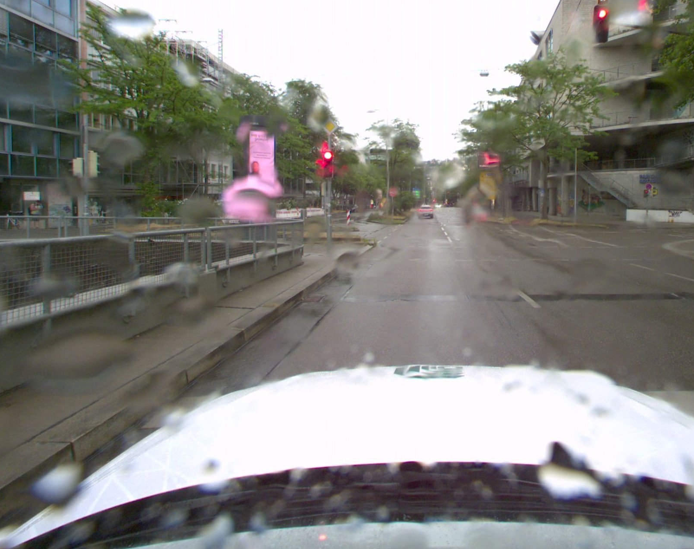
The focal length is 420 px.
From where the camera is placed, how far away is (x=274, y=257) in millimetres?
9121

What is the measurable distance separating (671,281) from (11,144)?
3249cm

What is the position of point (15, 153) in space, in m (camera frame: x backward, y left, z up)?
(-27.16, 18.56, 7.06)

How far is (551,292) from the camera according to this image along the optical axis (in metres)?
7.02

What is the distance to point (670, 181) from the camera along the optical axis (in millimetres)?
31943

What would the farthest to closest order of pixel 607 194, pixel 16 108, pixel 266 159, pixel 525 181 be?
1. pixel 525 181
2. pixel 607 194
3. pixel 16 108
4. pixel 266 159

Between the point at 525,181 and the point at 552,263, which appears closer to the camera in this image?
the point at 552,263

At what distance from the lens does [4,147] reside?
1047 inches

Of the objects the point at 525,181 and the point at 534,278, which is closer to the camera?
the point at 534,278

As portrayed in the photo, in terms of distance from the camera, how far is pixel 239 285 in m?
7.66

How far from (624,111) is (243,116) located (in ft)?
122

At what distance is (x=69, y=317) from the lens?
444 cm

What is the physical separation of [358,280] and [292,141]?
45490 millimetres

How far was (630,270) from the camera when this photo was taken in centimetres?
902

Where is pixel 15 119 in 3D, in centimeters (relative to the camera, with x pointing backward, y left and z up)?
(-2681, 1853, 897)

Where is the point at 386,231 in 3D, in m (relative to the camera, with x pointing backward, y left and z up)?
(-26.19, -2.62, 2.62)

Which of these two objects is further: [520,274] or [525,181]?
[525,181]

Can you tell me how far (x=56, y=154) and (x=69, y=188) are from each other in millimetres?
2531

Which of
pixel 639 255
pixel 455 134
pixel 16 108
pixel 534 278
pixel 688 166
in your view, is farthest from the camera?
pixel 455 134

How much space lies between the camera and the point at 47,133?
1209 inches

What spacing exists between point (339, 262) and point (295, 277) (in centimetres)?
237

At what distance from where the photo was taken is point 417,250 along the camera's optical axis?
49.0ft

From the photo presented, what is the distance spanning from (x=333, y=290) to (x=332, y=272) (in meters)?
1.78
